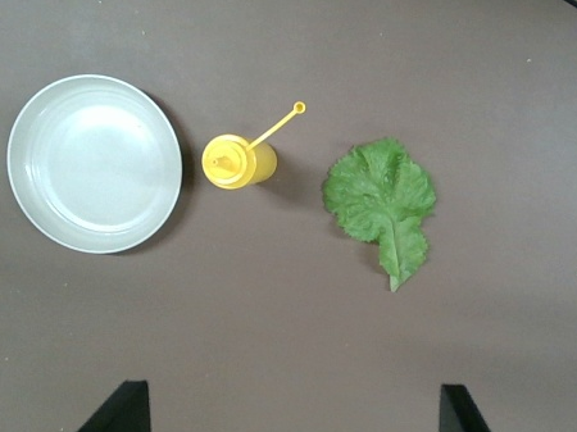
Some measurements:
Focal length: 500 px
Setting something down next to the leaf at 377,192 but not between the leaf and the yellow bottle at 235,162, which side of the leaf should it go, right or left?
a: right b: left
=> a: right
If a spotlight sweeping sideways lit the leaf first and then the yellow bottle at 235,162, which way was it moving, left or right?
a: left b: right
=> a: left
